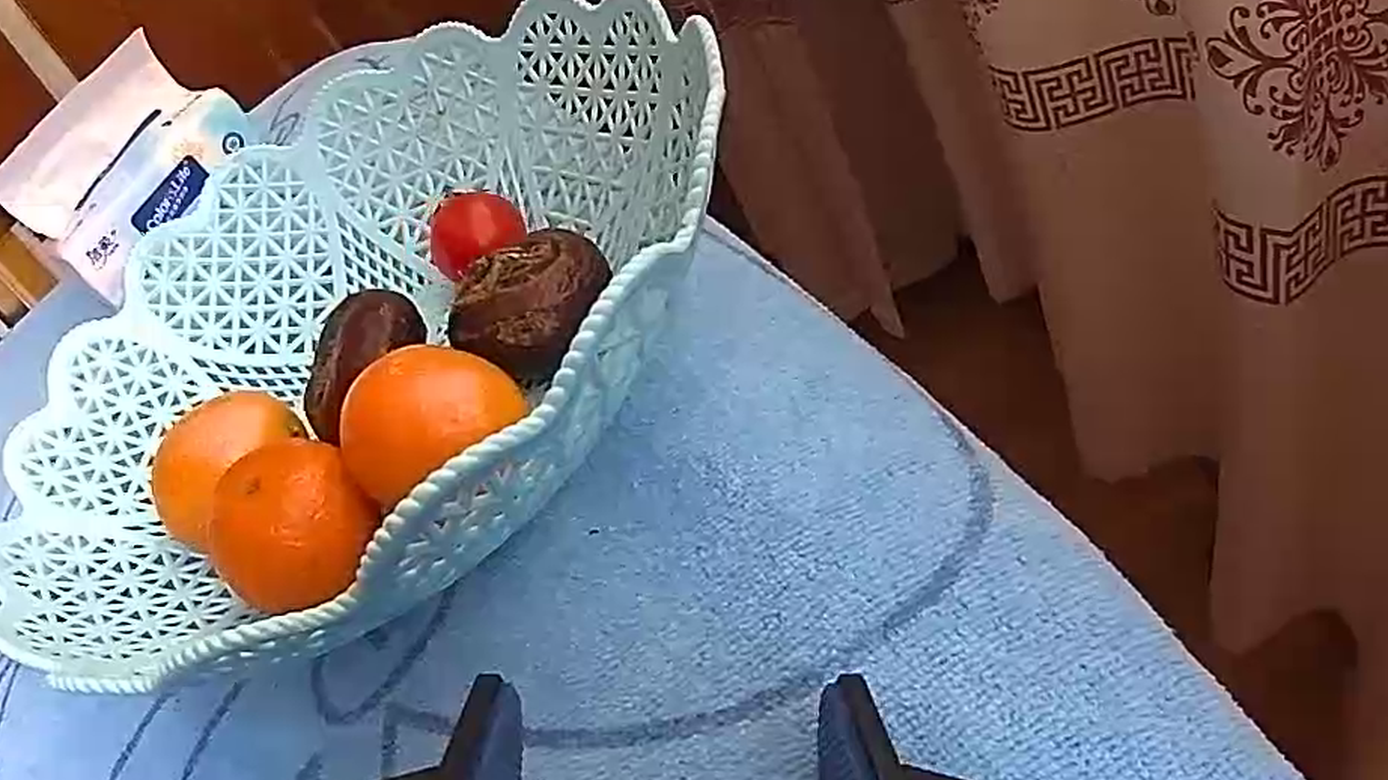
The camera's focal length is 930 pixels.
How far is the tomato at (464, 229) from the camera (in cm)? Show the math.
Physical size ≈ 2.4 cm
Opposite edges: (430, 252), (507, 202)
Size in the image = √((507 − 430)² + (252 − 202)²) = 92 px
Depth = focal length × physical size ÷ size in the image = 930 × 2.4 ÷ 92 = 24.3 cm
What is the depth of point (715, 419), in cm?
18.2
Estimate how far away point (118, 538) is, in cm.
21.6
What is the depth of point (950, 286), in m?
1.115
